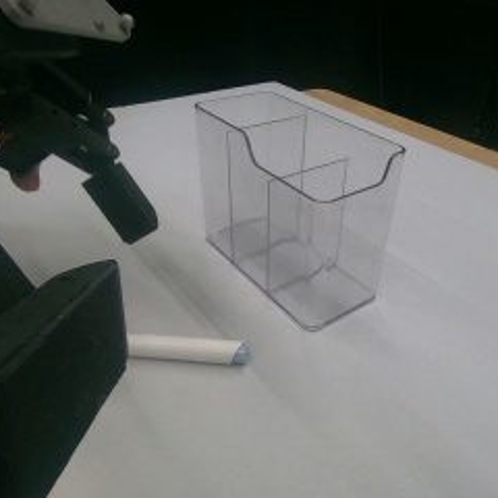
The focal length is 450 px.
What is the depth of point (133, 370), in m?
0.236
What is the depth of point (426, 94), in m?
1.760
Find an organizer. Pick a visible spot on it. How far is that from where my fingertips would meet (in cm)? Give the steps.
Where the fingertips would meet: at (315, 274), depth ≈ 11.2 cm
Organizer: at (281, 227), depth ≈ 24.7 cm
Forward = object depth − fingertip depth = 24.7 − 11.2 = 13.5 cm
Right of the fingertips ≈ -0.8 cm
Down from the fingertips ≈ -1.8 cm
Total distance = √(forward² + right² + down²) = √(13.5² + (-0.8)² + (-1.8)²) = 13.6 cm
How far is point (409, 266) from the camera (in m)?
0.328
